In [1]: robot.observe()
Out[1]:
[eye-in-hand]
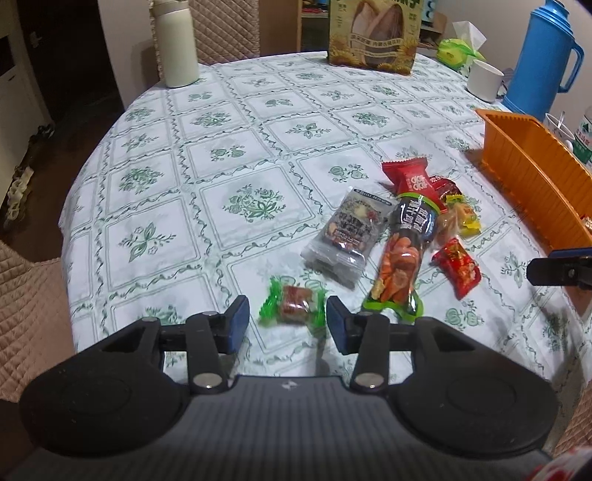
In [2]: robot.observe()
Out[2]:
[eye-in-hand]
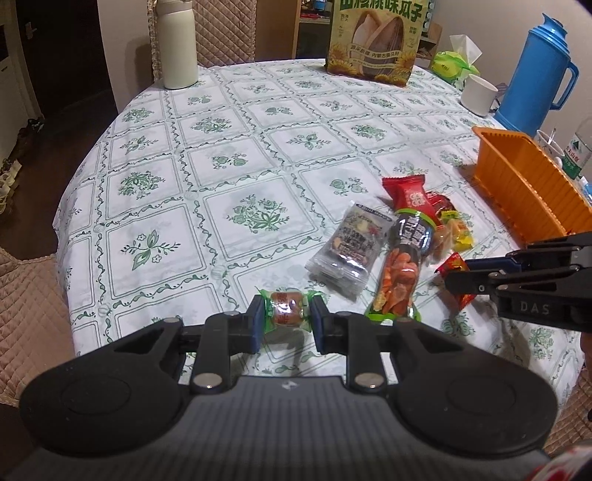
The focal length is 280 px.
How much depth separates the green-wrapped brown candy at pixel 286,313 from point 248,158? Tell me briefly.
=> Roughly 16.0 cm farther from the camera.
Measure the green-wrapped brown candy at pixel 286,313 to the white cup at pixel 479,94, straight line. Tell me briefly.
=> Close to 65.7 cm.
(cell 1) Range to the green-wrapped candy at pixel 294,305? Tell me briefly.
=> Around 17.3 cm.
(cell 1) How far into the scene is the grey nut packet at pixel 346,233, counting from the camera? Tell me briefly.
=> 19.9 cm, roughly.
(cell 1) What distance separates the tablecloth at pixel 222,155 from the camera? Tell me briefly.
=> Somewhere near 28.9 cm.
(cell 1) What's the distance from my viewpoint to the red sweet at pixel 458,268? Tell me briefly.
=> 19.0 cm from the camera.
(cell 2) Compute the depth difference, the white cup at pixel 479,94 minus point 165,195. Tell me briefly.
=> By about 20.8 cm.
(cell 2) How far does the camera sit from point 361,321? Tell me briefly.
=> Looks like 9.7 cm.
